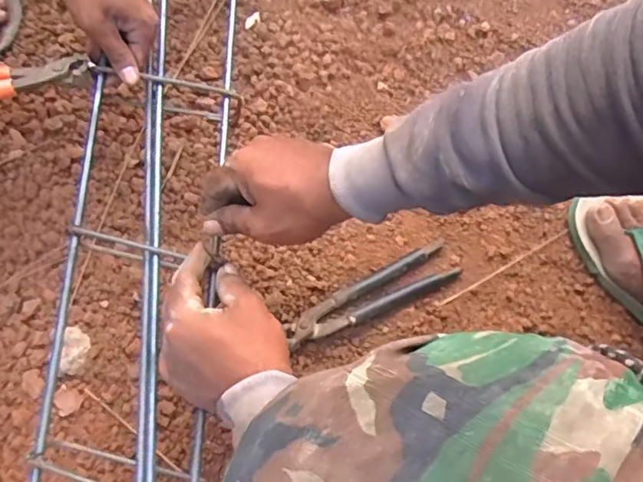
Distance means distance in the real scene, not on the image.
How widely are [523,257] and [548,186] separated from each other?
31.0 cm

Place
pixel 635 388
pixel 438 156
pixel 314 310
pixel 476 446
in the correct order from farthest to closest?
pixel 314 310
pixel 438 156
pixel 635 388
pixel 476 446

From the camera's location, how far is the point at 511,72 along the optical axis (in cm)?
35.6

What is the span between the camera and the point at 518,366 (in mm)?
238

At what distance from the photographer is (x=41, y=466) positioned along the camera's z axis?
432 millimetres

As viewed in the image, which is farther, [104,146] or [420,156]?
[104,146]

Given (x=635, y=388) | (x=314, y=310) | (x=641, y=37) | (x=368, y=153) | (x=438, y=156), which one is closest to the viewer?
(x=635, y=388)

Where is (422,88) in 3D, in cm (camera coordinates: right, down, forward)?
(12.8, -19.3, 71.1)

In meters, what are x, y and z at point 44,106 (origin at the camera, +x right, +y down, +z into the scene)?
(-0.342, -0.167, 0.696)

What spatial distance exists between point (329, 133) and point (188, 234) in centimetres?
21.0

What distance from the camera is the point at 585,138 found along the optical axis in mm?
330

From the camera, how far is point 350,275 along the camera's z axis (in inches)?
25.41

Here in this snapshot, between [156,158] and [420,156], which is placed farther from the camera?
[156,158]

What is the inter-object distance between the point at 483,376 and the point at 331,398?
63mm

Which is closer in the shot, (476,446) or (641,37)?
(476,446)

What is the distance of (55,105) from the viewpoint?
69.6 centimetres

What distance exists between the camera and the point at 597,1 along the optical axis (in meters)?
0.760

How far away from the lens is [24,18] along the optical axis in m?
0.720

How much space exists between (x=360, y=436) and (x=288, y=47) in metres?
0.611

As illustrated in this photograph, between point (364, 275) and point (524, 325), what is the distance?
18.8 cm

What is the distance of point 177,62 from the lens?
28.07 inches

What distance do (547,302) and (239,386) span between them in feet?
1.325

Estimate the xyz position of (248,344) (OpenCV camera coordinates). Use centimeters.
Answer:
(-5.5, 7.7, 42.0)
